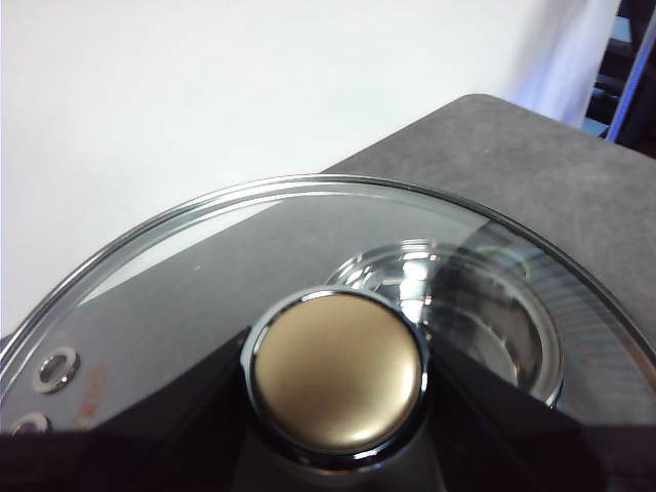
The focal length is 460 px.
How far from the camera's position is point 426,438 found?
0.109m

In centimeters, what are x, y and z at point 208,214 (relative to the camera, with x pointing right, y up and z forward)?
(-5.3, 1.3, 19.3)

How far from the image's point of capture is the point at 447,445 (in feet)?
0.335

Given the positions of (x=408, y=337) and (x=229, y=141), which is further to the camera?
(x=229, y=141)

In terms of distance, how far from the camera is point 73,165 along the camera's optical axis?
1.901ft

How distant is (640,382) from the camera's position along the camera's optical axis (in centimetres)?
14.8

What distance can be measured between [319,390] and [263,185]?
122 mm

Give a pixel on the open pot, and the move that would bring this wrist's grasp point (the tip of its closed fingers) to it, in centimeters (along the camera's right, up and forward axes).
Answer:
(450,308), offset (4.5, 0.3, 5.0)

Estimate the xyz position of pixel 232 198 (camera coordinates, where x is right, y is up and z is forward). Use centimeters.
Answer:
(-4.3, 2.0, 19.6)

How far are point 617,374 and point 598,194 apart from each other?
2.393ft

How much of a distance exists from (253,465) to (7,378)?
0.102m

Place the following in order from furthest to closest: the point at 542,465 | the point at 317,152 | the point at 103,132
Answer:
the point at 317,152 > the point at 103,132 > the point at 542,465

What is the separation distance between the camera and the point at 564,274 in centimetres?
17.1

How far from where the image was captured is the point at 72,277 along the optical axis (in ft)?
0.571

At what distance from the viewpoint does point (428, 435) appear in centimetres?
11.2

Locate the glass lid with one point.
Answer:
(205, 268)

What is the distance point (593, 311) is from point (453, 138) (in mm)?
828

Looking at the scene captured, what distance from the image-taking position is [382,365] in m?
0.097

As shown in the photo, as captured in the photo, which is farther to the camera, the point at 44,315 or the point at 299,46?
the point at 299,46
